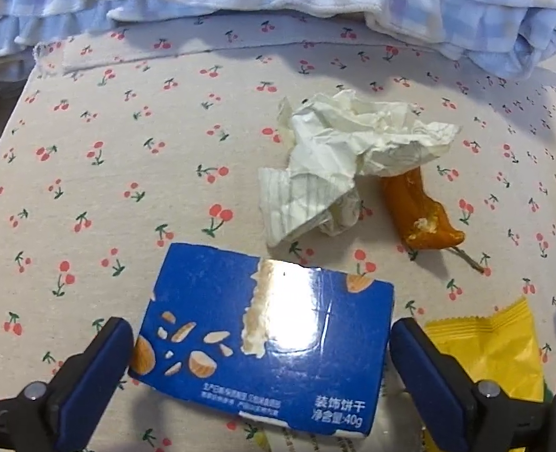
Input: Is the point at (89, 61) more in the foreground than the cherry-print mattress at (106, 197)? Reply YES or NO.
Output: NO
